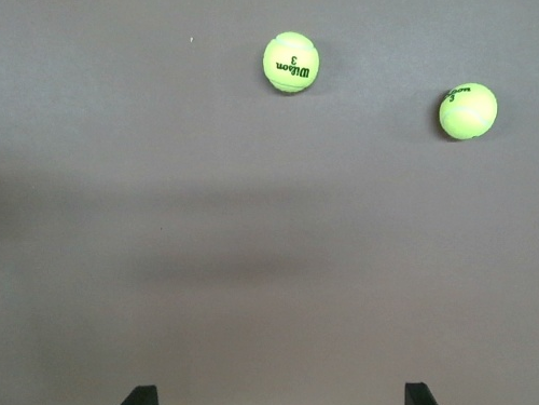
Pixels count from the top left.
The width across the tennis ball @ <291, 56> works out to 7 centimeters.
